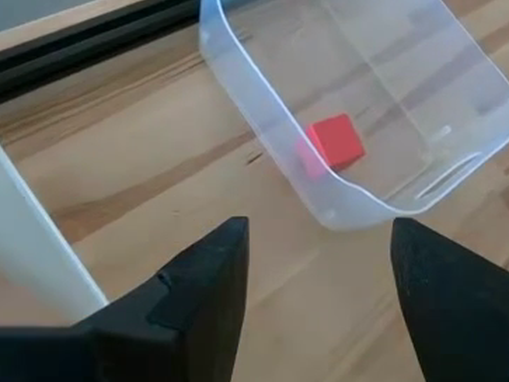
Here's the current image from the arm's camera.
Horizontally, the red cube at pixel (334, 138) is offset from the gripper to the right.
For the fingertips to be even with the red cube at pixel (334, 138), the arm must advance seven inches.
